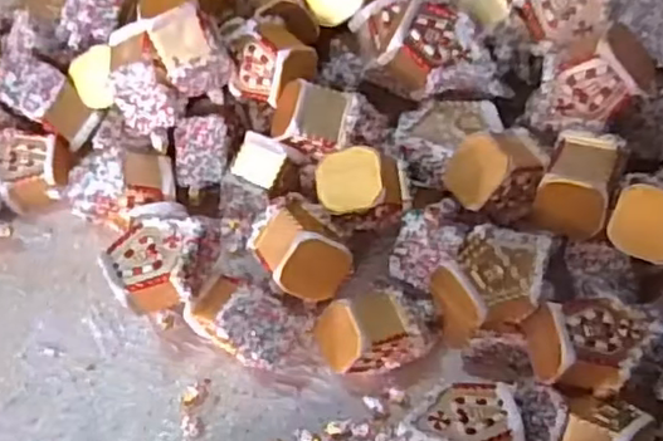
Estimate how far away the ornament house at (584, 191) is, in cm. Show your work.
Edge pixels: (594, 133), (563, 237)
Actual size ≈ 7.8 cm
Size in pixels = √((594 - 563)² + (237 - 133)²) = 109 px
Focal length ≈ 740 px
Depth = focal length · actual size / size in pixels = 740 · 7.8 / 109 = 53.0 cm
